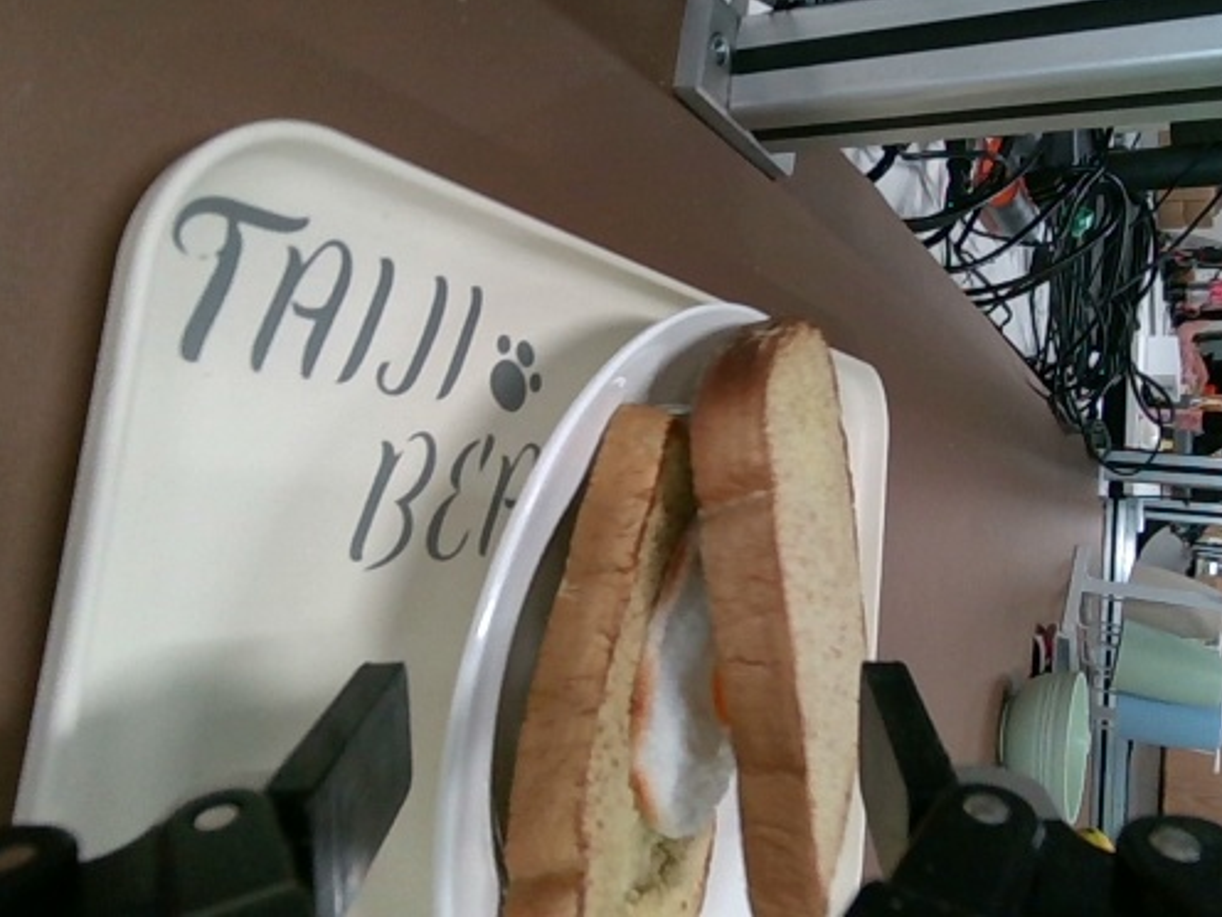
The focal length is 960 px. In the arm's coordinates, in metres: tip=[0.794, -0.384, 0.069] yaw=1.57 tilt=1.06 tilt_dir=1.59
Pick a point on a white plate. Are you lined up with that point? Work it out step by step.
White plate: pixel (656, 368)
Spot straight below the gripper: (340, 626)
Offset right in the image ≈ 0.081 m
Offset up in the image ≈ 0.048 m
Image right, in the arm's axes = (cos(yaw), sin(yaw)) = (cos(1.57), sin(1.57)) = (0.001, 1.000)
Image up, in the arm's axes = (-sin(yaw), cos(yaw)) = (-1.000, 0.001)
Move = offset right · image right + offset up · image up = 0.081 · (0.001, 1.000) + 0.048 · (-1.000, 0.001) = (-0.048, 0.081) m
Goal = tip + move = (0.794, -0.384) + (-0.048, 0.081) = (0.746, -0.303) m
Distance to move = √((-0.048)² + 0.081²) = 0.094 m
Lined up (within 0.02 m)? 0.094 ≥ 0.02, so no
